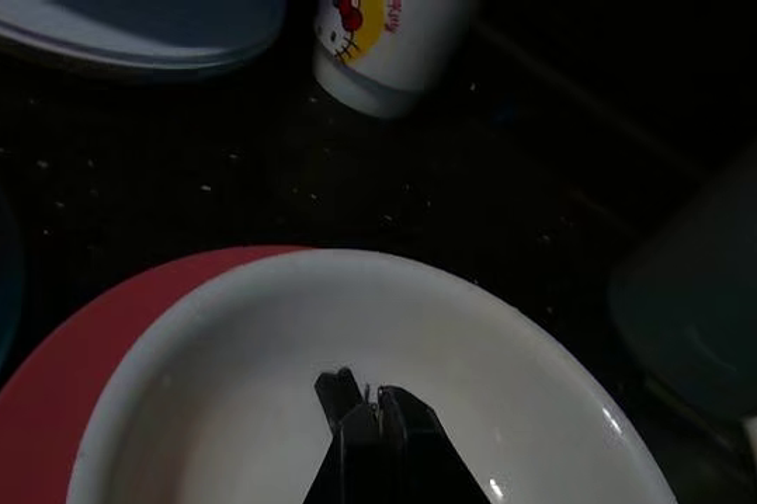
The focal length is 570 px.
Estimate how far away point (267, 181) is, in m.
0.25
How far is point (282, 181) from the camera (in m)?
0.25
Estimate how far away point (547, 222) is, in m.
0.32
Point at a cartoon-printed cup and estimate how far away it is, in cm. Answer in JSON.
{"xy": [381, 49], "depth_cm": 26.8}
